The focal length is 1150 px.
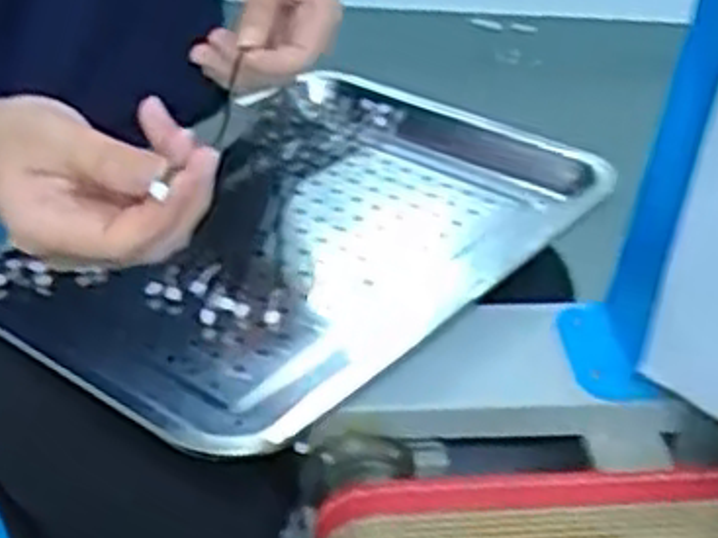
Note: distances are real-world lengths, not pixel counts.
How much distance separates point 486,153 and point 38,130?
41.1 centimetres

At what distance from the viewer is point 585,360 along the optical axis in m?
0.683

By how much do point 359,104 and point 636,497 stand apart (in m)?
0.423

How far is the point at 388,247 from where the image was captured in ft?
2.481

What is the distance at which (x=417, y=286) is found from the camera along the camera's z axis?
28.24 inches

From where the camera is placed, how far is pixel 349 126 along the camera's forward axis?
2.938 feet

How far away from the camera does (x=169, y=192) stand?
18.29 inches

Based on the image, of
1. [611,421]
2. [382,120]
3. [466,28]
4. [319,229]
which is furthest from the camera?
[466,28]

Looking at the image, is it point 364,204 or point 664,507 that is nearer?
point 664,507

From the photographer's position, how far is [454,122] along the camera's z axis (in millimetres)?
868

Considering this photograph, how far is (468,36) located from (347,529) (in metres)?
1.671

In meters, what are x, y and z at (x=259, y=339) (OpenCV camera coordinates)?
(-0.058, 0.041, 0.666)

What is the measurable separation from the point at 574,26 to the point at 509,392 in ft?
5.342

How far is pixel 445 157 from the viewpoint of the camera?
852mm

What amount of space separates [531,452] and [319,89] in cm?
38.4

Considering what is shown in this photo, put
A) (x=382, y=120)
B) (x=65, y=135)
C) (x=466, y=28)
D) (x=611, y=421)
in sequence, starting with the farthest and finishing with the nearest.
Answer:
(x=466, y=28) > (x=382, y=120) > (x=611, y=421) > (x=65, y=135)

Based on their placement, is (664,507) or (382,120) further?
(382,120)

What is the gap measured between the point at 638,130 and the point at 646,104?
46 mm

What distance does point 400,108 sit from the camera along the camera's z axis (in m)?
0.902

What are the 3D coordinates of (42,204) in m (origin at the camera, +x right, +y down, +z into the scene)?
(-0.135, -0.028, 0.485)

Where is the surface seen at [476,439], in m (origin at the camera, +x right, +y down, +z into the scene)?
(0.067, 0.097, 0.658)

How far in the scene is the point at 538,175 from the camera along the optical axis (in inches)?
31.79
